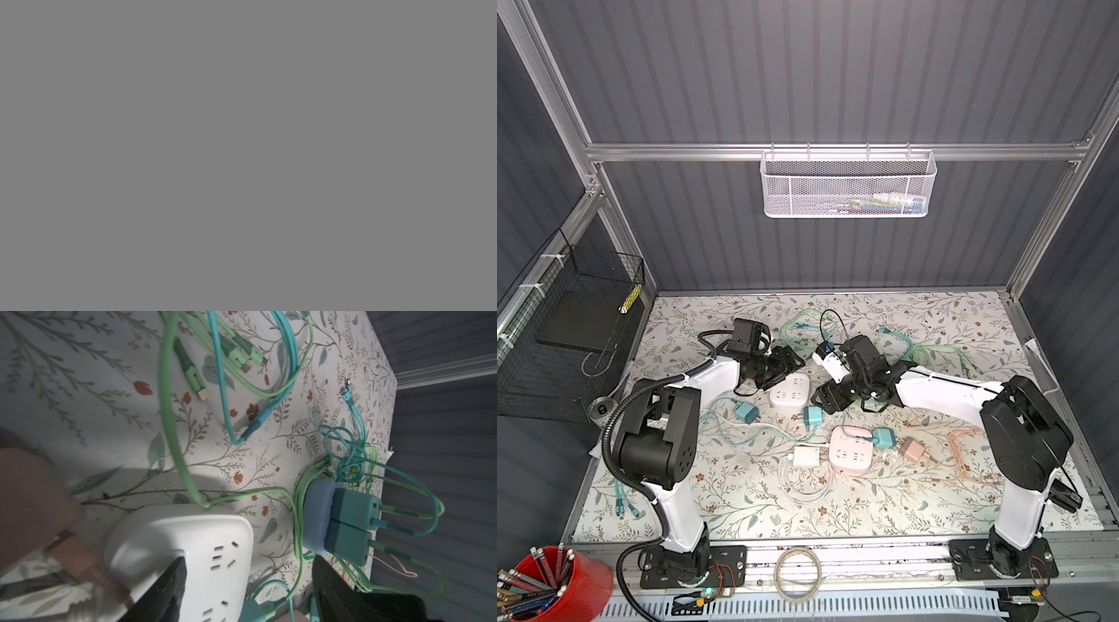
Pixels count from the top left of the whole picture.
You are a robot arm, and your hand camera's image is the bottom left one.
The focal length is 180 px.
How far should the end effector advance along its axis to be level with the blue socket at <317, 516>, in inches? 4.5 inches.
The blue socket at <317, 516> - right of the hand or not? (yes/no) Yes.
